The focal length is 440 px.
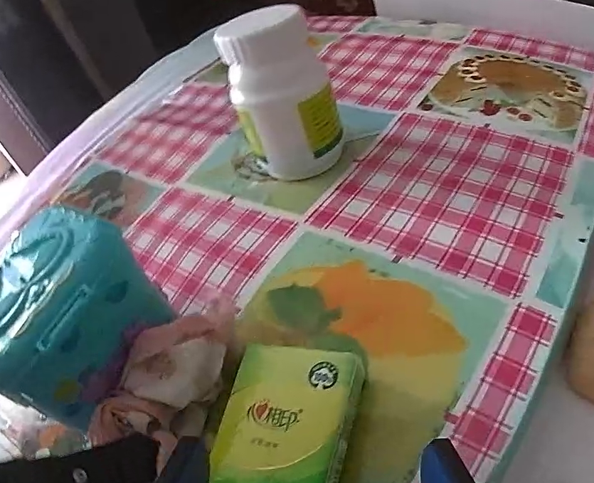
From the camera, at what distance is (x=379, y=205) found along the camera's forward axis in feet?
0.796

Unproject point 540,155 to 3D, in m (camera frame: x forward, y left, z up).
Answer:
(0.236, -0.146, 0.059)

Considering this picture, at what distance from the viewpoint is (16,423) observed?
0.693 ft

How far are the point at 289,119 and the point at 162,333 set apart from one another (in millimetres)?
140

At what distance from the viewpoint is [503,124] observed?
0.264 meters

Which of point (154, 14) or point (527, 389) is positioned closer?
point (527, 389)

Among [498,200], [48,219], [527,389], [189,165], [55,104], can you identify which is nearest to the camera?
[527,389]

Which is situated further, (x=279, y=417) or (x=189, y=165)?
(x=189, y=165)

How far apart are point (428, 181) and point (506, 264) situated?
74 mm

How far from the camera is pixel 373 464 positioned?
14.7cm

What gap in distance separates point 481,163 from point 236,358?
18.0 centimetres

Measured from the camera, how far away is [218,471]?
0.141 metres

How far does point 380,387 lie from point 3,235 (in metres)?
0.390

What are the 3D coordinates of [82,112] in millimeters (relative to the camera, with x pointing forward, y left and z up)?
(719, 389, 254)

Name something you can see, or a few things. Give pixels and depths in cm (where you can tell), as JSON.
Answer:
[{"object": "checked table", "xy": [445, 183], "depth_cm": 24.0}, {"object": "white pill bottle", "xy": [285, 98], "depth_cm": 23.5}, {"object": "shallow teal-rimmed tray", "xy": [587, 225]}, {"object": "teal box", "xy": [54, 312], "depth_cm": 13.6}, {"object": "green tissue pack", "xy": [289, 433], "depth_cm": 14.2}]

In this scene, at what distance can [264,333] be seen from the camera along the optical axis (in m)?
0.205

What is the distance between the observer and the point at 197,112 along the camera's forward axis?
0.388 meters

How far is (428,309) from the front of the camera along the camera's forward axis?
0.186 m
